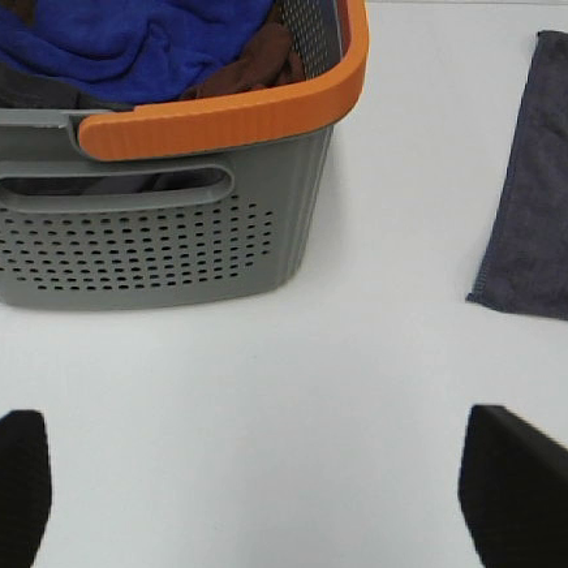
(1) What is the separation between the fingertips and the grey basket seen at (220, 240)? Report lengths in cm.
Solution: About 27.1 centimetres from the grey basket seen at (220, 240).
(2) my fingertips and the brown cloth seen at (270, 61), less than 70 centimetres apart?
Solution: Yes.
